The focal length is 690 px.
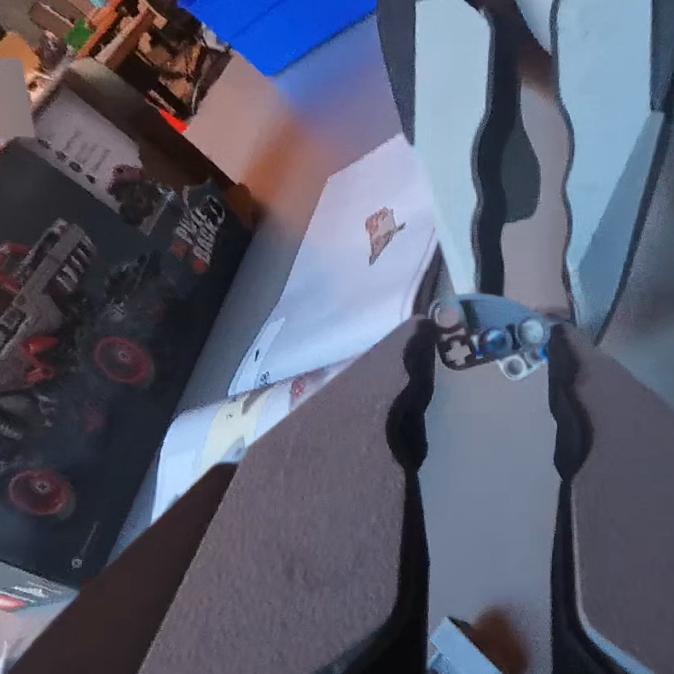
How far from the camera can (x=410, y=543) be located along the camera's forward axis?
0.08 m

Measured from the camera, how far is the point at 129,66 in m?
2.67

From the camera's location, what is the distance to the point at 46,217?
1.396ft

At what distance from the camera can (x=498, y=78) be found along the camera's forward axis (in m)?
0.19
